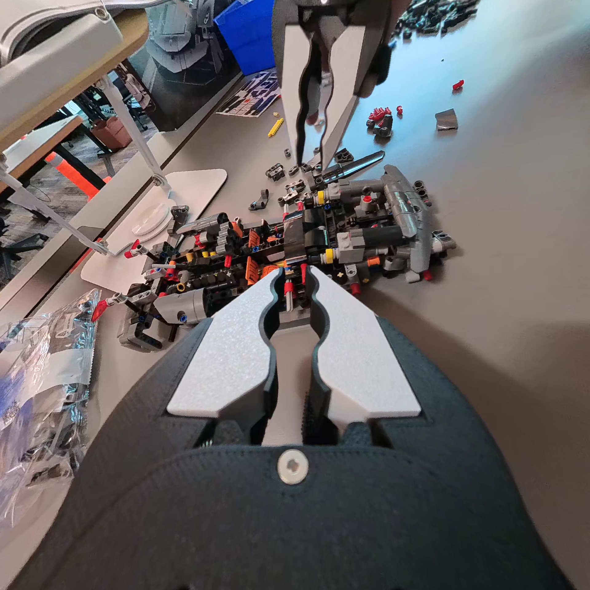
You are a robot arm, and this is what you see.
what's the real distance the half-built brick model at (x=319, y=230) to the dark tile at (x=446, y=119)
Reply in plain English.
Close to 19.6 cm.
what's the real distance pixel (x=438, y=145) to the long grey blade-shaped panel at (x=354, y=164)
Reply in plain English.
Close to 8.1 cm.
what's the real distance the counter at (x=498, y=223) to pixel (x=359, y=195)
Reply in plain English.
Close to 10.3 cm.
